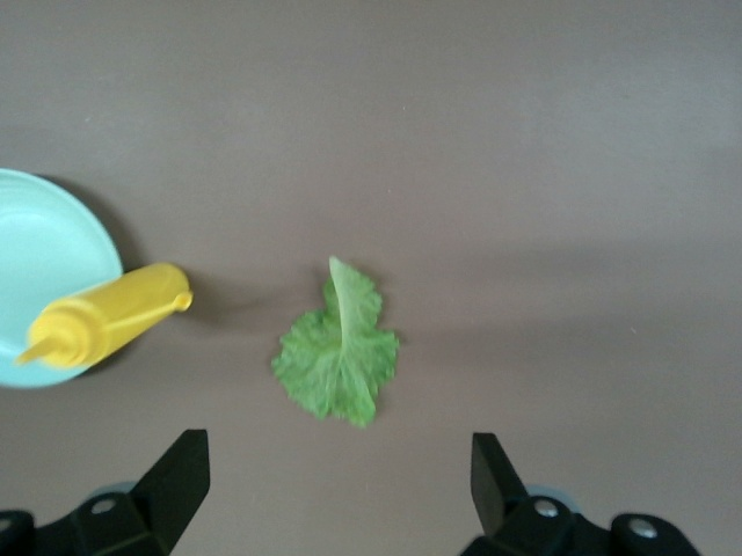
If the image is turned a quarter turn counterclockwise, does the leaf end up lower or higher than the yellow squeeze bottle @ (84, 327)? Higher.
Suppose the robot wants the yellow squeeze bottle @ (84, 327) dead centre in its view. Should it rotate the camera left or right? Left.
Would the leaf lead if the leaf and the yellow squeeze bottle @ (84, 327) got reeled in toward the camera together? No.
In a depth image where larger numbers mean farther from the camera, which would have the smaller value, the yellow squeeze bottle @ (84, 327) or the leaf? The yellow squeeze bottle.
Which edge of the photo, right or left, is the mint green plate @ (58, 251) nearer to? Left.
